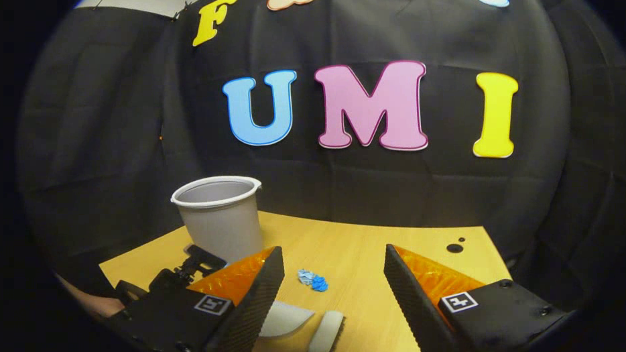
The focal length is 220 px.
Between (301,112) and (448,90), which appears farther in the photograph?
(301,112)

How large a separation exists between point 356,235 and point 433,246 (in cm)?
26.8

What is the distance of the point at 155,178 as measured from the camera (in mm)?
912

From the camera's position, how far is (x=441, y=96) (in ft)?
1.601

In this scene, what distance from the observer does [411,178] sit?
616mm

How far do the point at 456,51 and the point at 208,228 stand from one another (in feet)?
2.752

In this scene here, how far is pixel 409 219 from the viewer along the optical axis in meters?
0.676

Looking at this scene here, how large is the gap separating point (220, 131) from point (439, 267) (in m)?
0.950

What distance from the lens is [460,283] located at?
7.5 centimetres

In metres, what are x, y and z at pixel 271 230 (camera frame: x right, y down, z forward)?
(-0.156, 0.233, 0.773)

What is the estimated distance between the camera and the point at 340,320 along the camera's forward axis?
30.8cm

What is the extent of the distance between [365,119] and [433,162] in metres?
0.256

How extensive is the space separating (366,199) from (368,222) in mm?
112

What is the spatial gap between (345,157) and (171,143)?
93.6 centimetres

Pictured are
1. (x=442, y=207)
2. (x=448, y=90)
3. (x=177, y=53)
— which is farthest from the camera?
(x=177, y=53)

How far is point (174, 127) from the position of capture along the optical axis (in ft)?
3.136

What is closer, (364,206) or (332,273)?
(332,273)

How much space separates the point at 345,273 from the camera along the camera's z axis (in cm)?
51.3

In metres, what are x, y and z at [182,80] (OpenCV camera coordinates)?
(-0.715, -0.559, 0.880)

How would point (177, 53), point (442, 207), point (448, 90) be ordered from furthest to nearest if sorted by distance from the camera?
point (177, 53), point (442, 207), point (448, 90)

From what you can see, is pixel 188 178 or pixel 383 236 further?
pixel 188 178

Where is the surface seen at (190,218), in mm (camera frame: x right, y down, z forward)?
(-276, 113, 414)

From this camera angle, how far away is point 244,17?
634mm
